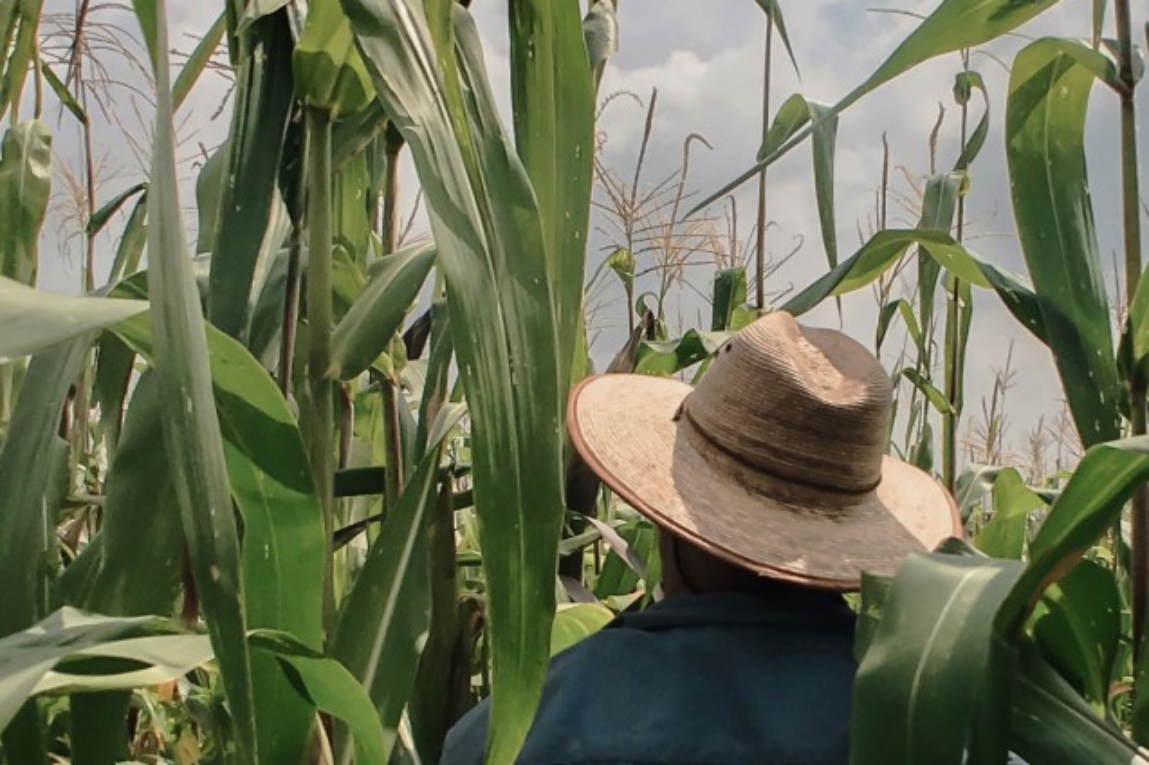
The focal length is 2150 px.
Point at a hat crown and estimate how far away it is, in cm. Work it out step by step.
Location: (798, 405)
Endpoints: (709, 368), (884, 444)
Size in pixels = sqrt((884 - 709)^2 + (444 - 368)^2) = 191 px
Physical size: about 17.3 cm
Distance = focal length * physical size / size in pixels = 2150 * 17.3 / 191 = 194.7 cm
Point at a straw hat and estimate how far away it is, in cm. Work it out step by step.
Location: (769, 455)
Endpoints: (570, 401), (958, 516)
Size in pixels = sqrt((958 - 570)^2 + (516 - 401)^2) = 405 px
Physical size: about 36.7 cm
Distance = focal length * physical size / size in pixels = 2150 * 36.7 / 405 = 194.8 cm
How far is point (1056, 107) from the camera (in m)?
1.91
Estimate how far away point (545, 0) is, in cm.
161.1
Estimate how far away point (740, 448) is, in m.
1.94
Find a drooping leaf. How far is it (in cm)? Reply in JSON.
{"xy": [486, 347], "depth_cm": 144.7}
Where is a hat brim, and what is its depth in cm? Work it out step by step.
Location: (733, 507)
Endpoints: (570, 428), (931, 549)
Size in pixels = sqrt((931 - 570)^2 + (549 - 428)^2) = 381 px
Physical size: about 34.6 cm
Distance = focal length * physical size / size in pixels = 2150 * 34.6 / 381 = 195.2 cm
